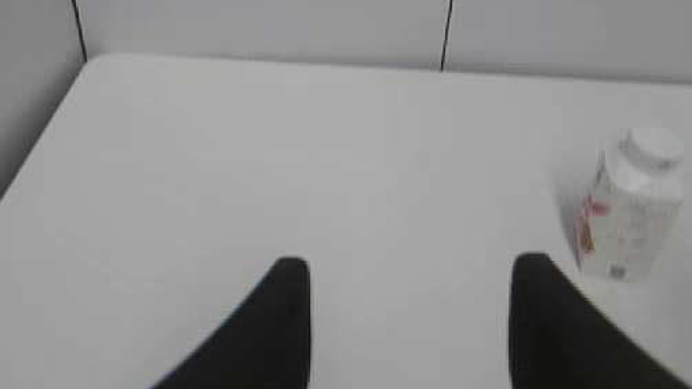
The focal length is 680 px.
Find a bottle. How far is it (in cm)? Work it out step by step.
Location: (629, 224)
Endpoints: (604, 275), (661, 128)
Size in pixels = √((661 - 604)² + (275 - 128)²) = 158 px
Physical size ≈ 11.1 cm
Distance = focal length × physical size / size in pixels = 680 × 11.1 / 158 = 47.8 cm
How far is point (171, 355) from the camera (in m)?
0.410
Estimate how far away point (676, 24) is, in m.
0.672
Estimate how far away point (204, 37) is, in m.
0.673
